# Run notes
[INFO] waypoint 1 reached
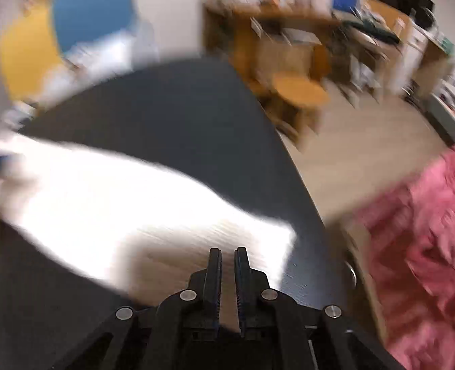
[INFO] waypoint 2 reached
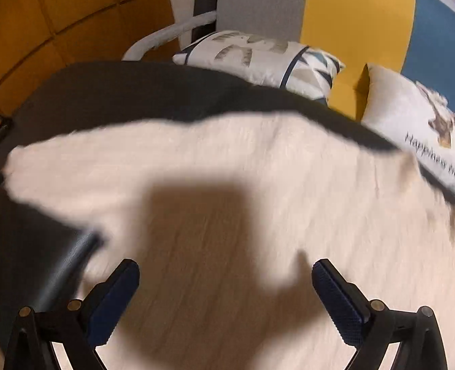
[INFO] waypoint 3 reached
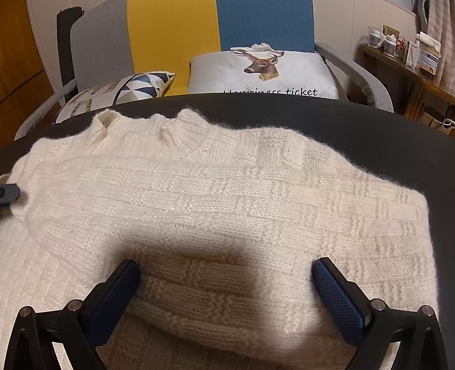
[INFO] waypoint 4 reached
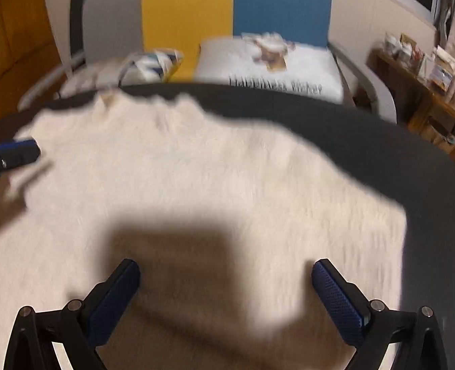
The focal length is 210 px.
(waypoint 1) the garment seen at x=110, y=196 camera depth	16.9 cm
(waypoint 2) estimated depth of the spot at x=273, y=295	11.3 cm
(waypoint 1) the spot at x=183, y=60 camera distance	33.5 cm
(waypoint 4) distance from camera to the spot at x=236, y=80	54.3 cm
